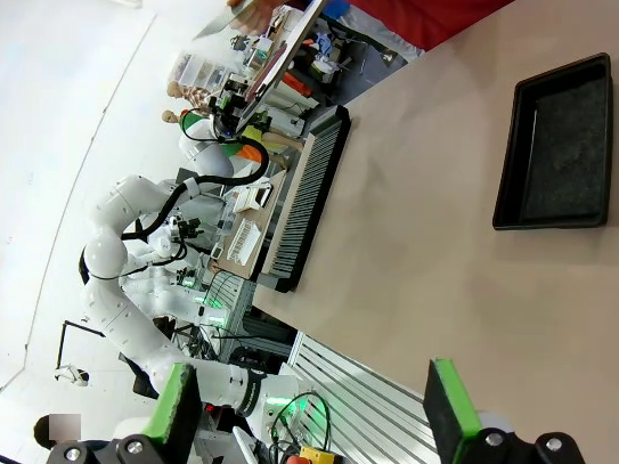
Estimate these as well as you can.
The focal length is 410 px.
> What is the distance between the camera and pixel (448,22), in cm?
69.8 centimeters
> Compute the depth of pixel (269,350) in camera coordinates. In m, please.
2.171 meters
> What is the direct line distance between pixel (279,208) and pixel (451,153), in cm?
152.8 centimeters
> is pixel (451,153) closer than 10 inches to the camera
no
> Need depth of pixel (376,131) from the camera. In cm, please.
84.3 centimeters
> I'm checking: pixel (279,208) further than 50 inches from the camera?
yes
